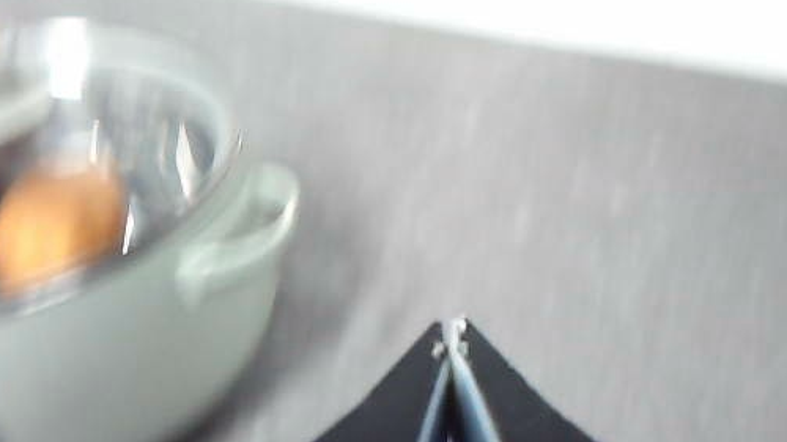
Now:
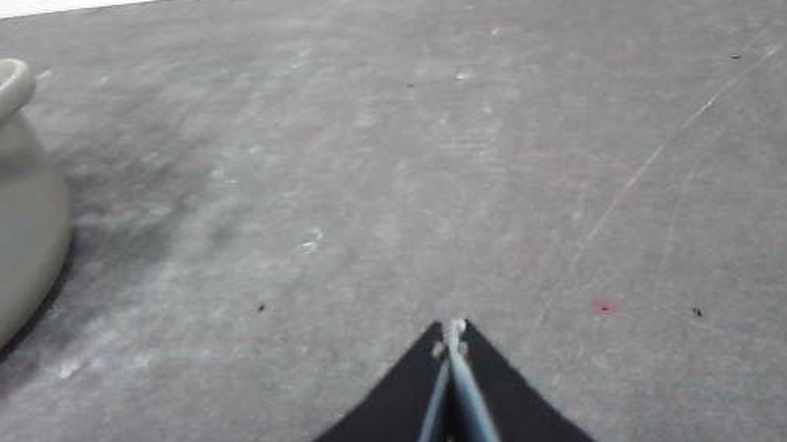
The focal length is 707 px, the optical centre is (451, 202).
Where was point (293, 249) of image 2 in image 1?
hidden
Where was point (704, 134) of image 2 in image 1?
out of view
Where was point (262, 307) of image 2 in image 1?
hidden
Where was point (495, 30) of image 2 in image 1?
[654, 148]
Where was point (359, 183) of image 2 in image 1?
[512, 300]
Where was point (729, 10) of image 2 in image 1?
out of view
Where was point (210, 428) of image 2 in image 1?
out of view
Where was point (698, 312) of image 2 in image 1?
out of view
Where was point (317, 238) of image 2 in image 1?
hidden
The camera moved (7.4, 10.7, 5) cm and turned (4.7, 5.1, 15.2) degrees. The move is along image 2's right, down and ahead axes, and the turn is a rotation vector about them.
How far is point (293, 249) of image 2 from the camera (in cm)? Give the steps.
In image 1: hidden, so can't triangulate
Depth ≈ 37.1 cm
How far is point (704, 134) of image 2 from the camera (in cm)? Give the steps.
In image 1: out of view, so can't triangulate
Depth ≈ 39.8 cm
